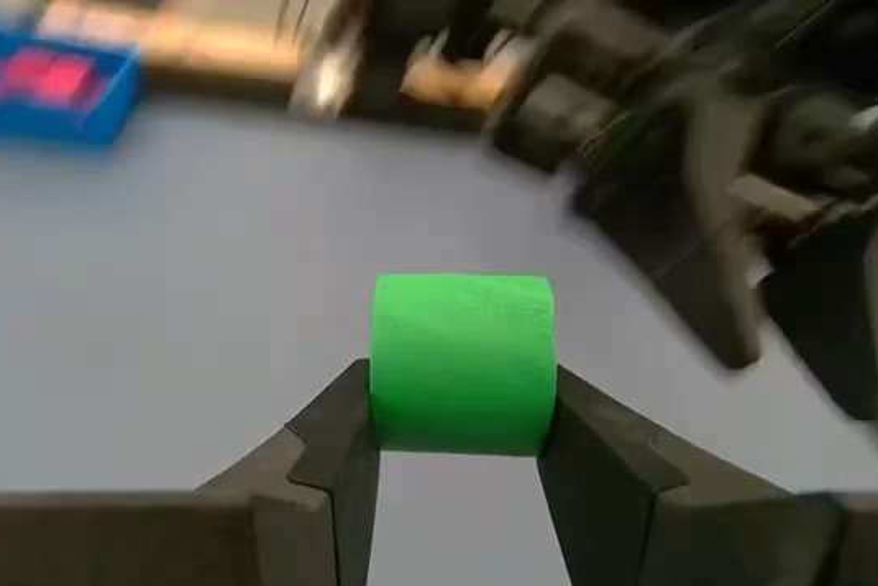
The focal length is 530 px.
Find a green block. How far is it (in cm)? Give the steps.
Position in the image: (461, 353)
Edges: (371, 362), (555, 366)
Apparent span = √((555 - 371)² + (366 - 362)²) = 184 px
Physical span ≈ 3.0 cm
Depth = focal length × physical span / apparent span = 530 × 3.0 / 184 = 8.6 cm
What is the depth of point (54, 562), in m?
0.036
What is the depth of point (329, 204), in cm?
43.2
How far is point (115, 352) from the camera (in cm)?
31.3
